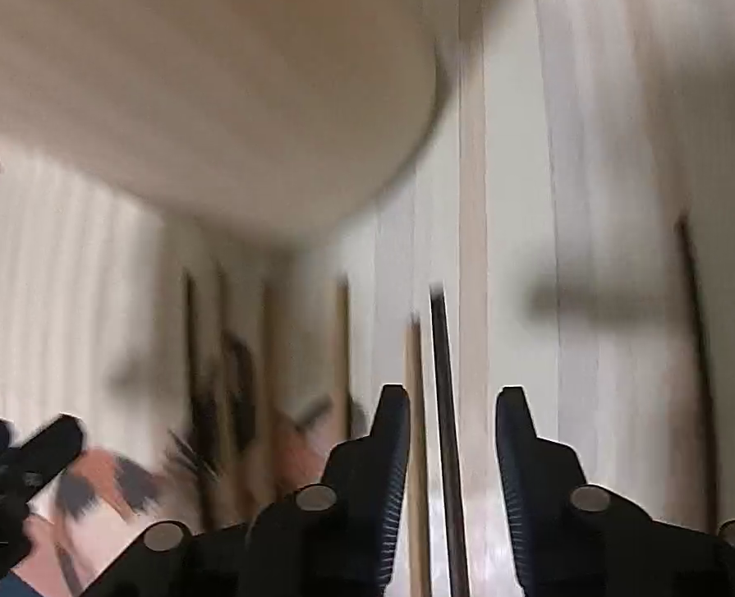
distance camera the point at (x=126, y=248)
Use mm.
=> Around 301 millimetres.
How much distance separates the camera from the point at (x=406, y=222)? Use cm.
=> Around 22.3 centimetres.
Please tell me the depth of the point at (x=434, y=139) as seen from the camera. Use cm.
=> Around 22.2 centimetres.
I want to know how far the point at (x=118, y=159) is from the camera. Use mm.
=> Around 132 millimetres.
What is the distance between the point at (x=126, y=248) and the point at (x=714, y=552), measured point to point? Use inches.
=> Around 12.9 inches.
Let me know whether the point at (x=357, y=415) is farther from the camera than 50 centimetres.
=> No.
